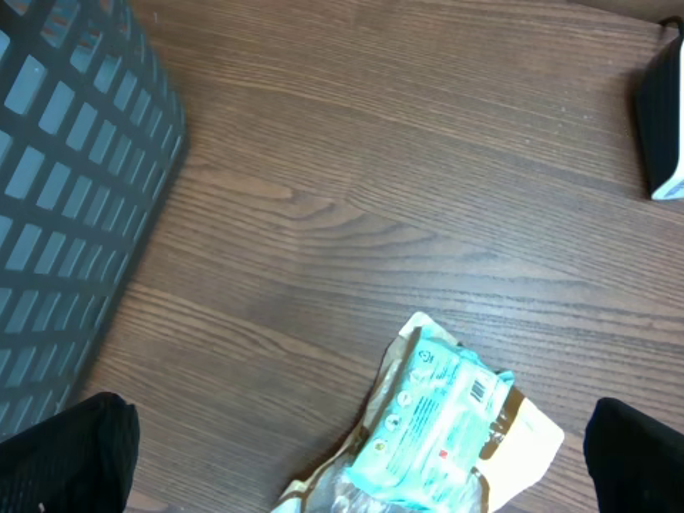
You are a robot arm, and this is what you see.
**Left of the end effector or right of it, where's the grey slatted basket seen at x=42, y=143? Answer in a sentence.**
Compared with the jaws, the grey slatted basket is off to the left.

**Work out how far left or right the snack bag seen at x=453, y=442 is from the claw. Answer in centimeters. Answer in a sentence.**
The off-center distance of the snack bag from the gripper centerline is 7.3 cm to the right.

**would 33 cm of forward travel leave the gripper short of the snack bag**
No

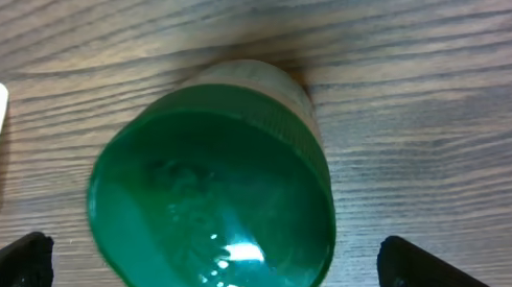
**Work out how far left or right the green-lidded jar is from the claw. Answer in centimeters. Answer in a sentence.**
The off-center distance of the green-lidded jar from the gripper centerline is 0.3 cm to the left.

